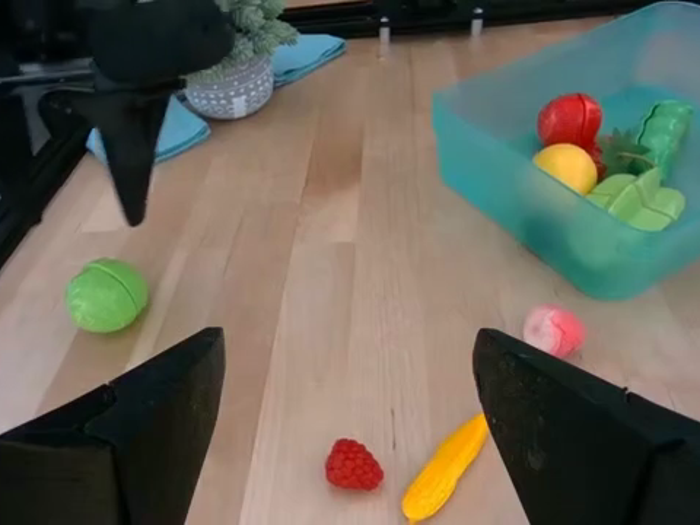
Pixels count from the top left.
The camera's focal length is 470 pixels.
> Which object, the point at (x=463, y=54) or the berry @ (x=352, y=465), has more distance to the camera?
the point at (x=463, y=54)
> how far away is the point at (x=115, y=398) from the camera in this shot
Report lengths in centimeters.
6.6 cm
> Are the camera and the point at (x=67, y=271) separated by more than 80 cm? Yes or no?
no
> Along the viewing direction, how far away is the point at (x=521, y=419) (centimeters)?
9.0 cm
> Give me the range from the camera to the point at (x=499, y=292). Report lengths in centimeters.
30.8 cm
